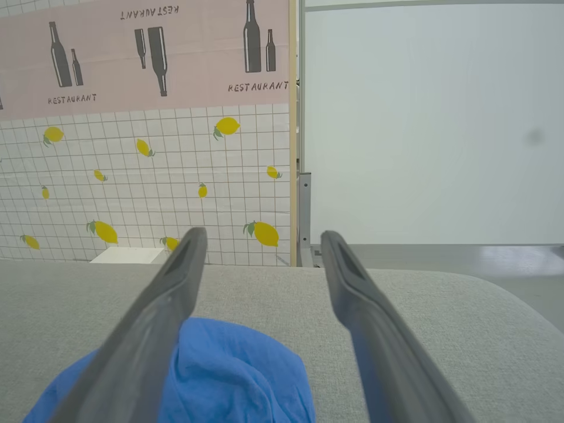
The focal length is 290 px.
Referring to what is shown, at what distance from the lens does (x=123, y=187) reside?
95.1 centimetres

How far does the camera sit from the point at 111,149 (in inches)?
35.67

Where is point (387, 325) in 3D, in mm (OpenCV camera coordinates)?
(25, 27, 73)

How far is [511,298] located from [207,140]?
0.795 m

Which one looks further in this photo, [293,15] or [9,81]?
[9,81]

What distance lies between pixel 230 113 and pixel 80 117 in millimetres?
497

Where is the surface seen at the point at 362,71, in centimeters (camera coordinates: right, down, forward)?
(25.8, -44.9, 95.7)

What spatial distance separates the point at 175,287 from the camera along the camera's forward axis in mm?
83

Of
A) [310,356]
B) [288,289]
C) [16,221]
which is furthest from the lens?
[16,221]

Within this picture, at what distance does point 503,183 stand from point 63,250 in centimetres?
163.2

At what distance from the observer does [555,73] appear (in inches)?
36.98

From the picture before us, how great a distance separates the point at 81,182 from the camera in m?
0.948

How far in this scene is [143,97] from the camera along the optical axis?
0.849 metres

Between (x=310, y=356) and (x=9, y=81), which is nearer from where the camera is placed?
(x=310, y=356)

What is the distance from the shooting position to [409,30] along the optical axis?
91.3 cm

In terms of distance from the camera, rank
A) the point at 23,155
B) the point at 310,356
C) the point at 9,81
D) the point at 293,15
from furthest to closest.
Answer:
1. the point at 23,155
2. the point at 9,81
3. the point at 293,15
4. the point at 310,356

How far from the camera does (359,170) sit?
1065mm

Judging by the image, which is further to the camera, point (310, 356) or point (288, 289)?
point (288, 289)

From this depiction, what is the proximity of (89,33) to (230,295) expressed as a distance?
901mm

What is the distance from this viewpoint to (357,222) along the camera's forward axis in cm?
113.4

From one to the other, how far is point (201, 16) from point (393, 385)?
94.9 cm

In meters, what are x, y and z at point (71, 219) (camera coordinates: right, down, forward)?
(-0.779, 0.030, 1.001)

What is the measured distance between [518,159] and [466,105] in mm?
266
